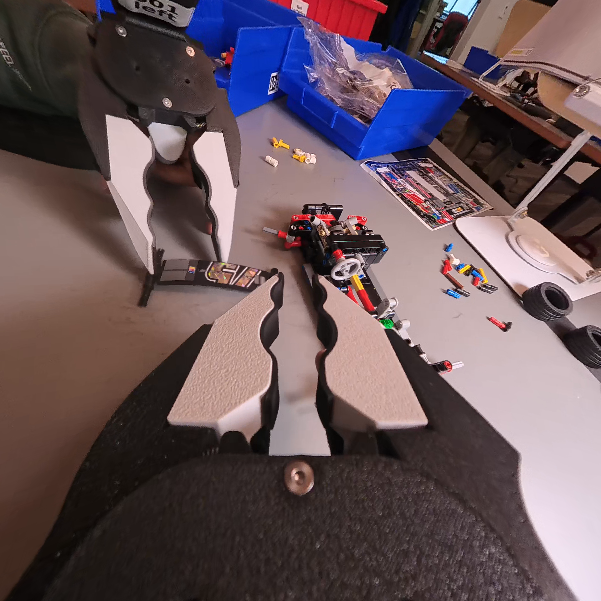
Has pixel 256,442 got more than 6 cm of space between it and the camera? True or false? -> True.
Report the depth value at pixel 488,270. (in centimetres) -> 33 cm.
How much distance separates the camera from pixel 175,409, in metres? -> 0.07 m.
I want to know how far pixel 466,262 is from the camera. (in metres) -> 0.33 m.
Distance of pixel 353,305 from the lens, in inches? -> 4 in.
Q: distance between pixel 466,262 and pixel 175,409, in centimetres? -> 37 cm.
